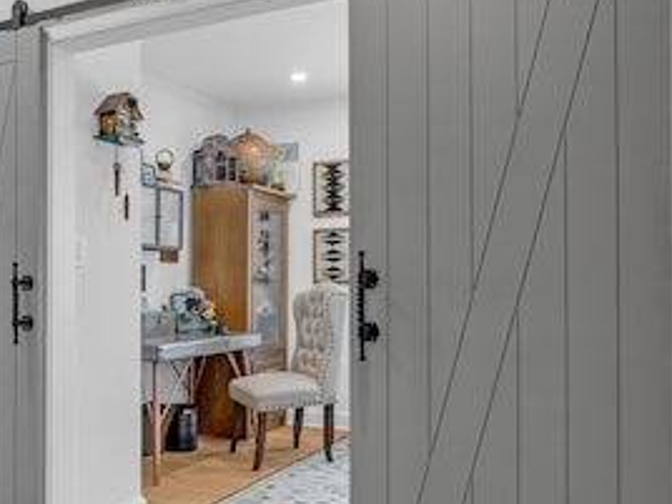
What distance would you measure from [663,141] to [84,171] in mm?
2171

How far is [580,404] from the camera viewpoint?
2.02m

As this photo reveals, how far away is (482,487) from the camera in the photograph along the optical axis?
6.87 ft

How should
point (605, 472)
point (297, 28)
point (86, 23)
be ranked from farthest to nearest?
1. point (297, 28)
2. point (86, 23)
3. point (605, 472)

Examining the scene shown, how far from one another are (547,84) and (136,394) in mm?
2233

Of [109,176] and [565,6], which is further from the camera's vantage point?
[109,176]

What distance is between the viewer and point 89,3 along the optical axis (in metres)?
2.80

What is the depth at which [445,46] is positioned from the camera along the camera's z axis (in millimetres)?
2196

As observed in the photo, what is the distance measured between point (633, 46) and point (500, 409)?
986 mm

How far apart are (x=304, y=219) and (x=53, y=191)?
3.17 m

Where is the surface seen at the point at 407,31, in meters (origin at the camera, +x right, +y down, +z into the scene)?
(0.19, -0.63, 2.25)

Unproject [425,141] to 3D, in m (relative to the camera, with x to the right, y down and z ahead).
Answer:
(0.24, -0.31, 2.21)

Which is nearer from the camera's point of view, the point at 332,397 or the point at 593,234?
the point at 593,234

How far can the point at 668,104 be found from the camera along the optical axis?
1976 millimetres

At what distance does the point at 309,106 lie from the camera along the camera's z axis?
19.6ft

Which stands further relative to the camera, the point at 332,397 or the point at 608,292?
the point at 332,397

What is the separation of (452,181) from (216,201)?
3.52m

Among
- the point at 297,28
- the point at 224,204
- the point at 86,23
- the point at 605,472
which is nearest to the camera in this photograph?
the point at 605,472

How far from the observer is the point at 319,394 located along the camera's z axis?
15.3 ft

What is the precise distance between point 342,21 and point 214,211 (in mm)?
1767

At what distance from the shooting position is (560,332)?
6.73ft

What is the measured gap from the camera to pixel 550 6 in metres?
2.09

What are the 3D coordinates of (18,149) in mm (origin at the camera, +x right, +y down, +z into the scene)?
(-1241, -400, 2846)
